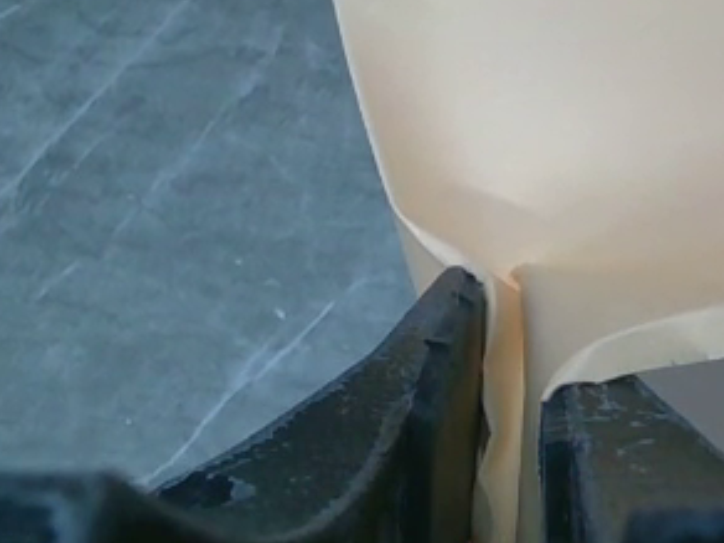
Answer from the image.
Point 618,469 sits 7.7 cm from the camera.
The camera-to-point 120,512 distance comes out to 3.6 cm.
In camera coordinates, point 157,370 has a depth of 37.0 cm.
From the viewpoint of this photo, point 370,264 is 35.0 cm away.
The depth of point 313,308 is 35.6 cm.
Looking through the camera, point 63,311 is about 37.9 cm away.
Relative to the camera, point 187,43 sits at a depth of 36.7 cm.
